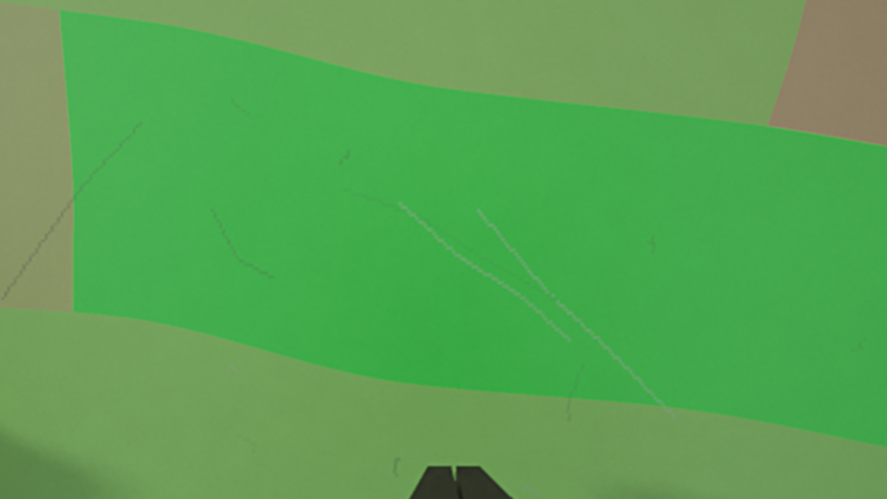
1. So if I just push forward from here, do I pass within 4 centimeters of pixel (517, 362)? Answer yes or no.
yes
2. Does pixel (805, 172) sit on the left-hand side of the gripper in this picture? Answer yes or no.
no
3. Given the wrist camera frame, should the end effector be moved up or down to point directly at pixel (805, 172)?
Direction: up.
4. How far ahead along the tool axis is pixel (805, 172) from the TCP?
About 2.1 centimeters.
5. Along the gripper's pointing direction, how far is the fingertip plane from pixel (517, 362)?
Something like 2.0 centimeters.
